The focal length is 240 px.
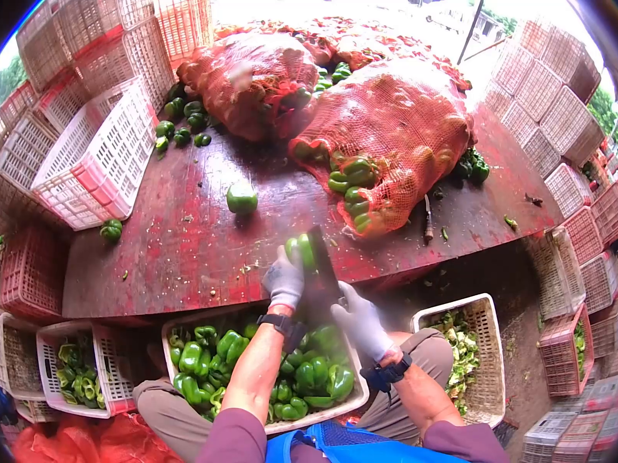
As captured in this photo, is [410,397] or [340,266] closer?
[410,397]

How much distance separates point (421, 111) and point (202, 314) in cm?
84.8

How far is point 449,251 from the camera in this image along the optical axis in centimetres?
62.4

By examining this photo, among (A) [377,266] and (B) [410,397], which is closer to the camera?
(B) [410,397]

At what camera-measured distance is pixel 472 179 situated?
80.1 centimetres

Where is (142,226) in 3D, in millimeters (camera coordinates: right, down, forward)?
(-510, -23, 603)

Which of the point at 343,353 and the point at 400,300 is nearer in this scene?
the point at 343,353

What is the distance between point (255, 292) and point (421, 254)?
45.5 centimetres

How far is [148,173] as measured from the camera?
2.310 feet

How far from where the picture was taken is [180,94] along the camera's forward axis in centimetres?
90.3

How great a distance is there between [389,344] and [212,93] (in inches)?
34.79

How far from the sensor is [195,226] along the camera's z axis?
620 millimetres

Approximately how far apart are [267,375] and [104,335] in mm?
682

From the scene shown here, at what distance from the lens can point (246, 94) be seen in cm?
58.9

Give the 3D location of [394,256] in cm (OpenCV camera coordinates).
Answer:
(22.8, 6.5, 60.2)

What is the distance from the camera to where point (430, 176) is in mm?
596

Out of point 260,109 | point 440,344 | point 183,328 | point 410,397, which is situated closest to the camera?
point 410,397

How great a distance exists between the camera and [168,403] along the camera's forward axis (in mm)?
361

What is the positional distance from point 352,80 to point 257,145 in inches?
15.57

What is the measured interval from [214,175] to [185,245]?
0.250 meters

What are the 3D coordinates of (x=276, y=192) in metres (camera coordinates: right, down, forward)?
(-0.094, -0.113, 0.682)

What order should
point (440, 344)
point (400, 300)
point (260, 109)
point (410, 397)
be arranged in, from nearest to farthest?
point (410, 397) → point (440, 344) → point (260, 109) → point (400, 300)

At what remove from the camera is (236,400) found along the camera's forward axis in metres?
0.276
